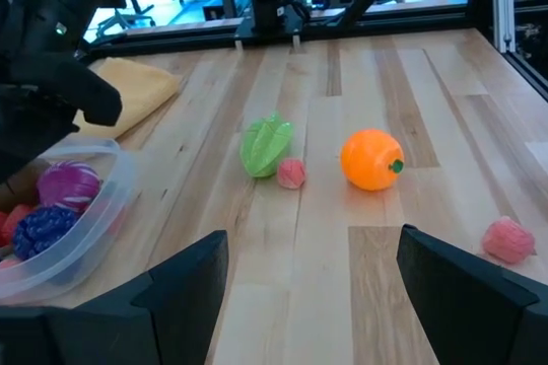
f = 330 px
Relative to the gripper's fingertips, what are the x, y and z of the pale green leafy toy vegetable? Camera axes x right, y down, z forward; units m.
[-0.021, -0.073, 0.224]

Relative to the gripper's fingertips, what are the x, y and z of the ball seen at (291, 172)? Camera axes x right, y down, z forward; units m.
[0.001, -0.032, 0.205]

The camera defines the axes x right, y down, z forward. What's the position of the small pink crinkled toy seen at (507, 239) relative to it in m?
[0.161, 0.038, 0.230]

